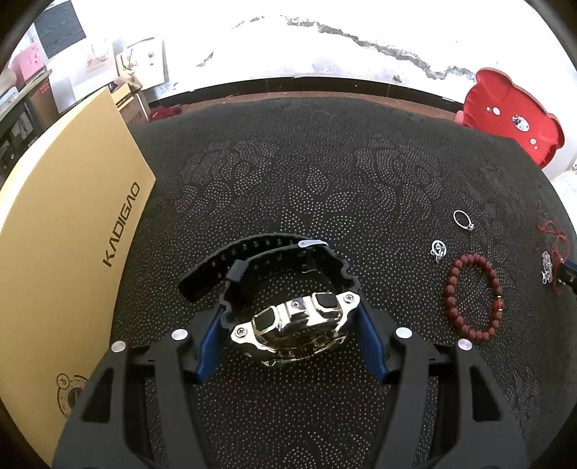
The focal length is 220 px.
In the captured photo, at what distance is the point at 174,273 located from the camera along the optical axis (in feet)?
0.45

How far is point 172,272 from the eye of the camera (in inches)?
5.43

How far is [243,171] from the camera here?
18.4cm

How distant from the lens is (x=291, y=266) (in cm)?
12.6

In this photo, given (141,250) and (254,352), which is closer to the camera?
(254,352)

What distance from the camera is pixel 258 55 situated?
100.8 centimetres

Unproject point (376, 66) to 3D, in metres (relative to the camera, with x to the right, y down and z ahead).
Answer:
(0.547, -1.054, 1.017)

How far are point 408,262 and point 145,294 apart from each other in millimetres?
185

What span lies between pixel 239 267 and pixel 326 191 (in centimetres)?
9.4

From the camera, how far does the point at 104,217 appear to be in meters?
0.12

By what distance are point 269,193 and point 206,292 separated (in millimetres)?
87

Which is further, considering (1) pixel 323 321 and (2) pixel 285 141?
(2) pixel 285 141

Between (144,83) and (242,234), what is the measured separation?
1466 millimetres

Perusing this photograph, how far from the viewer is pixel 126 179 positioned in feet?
0.46

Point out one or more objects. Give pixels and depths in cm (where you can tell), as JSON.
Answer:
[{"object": "red bead bracelet", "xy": [472, 297]}, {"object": "dark beaded tabletop", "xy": [324, 173], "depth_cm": 17.8}, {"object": "silver ring", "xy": [463, 219]}, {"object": "chrome-cased watch", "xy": [292, 318], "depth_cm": 8.1}, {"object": "tan box", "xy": [65, 231]}, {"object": "small charm", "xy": [438, 249], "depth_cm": 13.7}]

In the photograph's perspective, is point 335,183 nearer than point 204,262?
No

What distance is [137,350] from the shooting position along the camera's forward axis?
6.5 cm

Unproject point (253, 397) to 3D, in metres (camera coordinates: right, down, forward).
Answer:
(-0.020, 0.090, 0.097)
